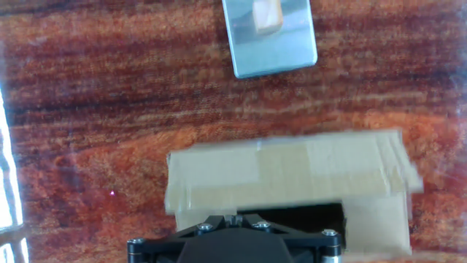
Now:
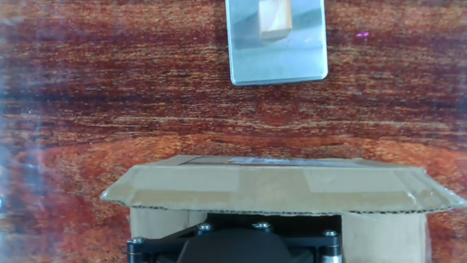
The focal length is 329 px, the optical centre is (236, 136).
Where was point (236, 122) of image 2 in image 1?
[242, 110]
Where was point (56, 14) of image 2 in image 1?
[75, 31]
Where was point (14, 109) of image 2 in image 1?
[47, 119]
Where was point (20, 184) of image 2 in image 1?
[60, 184]
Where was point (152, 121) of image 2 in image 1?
[169, 117]
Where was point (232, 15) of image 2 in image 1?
[230, 14]
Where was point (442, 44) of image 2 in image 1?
[414, 21]
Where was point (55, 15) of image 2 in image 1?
[74, 32]
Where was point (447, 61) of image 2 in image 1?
[419, 36]
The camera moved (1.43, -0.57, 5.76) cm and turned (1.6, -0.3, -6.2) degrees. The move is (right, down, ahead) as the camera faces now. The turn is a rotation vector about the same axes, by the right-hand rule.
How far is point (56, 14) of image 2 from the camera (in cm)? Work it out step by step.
Same point in image 1: (75, 31)
Lens distortion: small
Corrected for the turn = (75, 31) rotated by (-1.6, 0.3, 6.2) degrees = (90, 25)
Disparity in x = 90 - 56 = 34 px
Pixels from centre = 90 - 236 = -146 px
Depth = (focal length * move right - pixels from centre * move ahead) / disparity = (329 * 1.43 - (-146) * 5.76) / 34 = (470.47 - (-840.96)) / 34 = 1311.43 / 34 = 38.6 cm
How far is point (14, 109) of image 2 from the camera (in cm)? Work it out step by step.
Same point in image 1: (47, 119)
Lens distortion: small
Corrected for the turn = (47, 119) rotated by (-1.6, 0.3, 6.2) degrees = (52, 108)
Disparity in x = 52 - 14 = 38 px
Pixels from centre = 52 - 236 = -184 px
Depth = (focal length * move right - pixels from centre * move ahead) / disparity = (329 * 1.43 - (-184) * 5.76) / 38 = (470.47 - (-1059.84)) / 38 = 1530.31 / 38 = 40.3 cm
